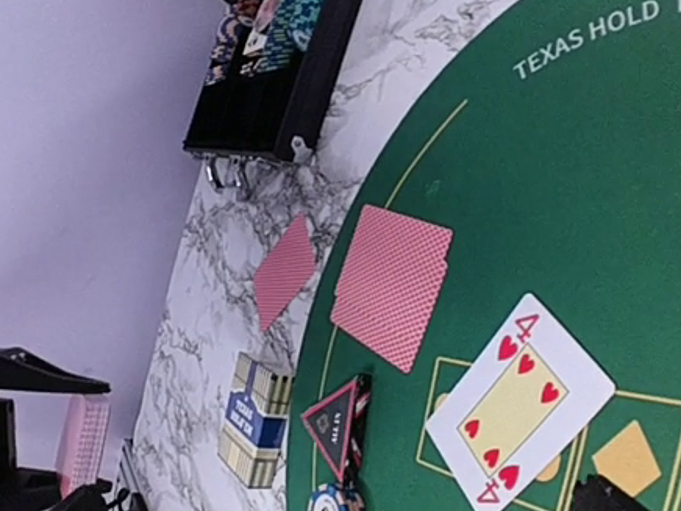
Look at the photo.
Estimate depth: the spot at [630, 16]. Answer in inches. It's roughly 8.1 inches from the lens.
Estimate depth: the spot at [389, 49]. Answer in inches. It's roughly 14.7 inches from the lens.
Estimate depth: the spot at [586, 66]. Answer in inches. It's roughly 8.9 inches from the lens.
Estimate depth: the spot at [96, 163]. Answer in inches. It's roughly 25.6 inches from the lens.
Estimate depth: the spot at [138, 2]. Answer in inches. It's roughly 24.7 inches from the lens.
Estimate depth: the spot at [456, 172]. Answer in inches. It's roughly 11.3 inches from the lens.
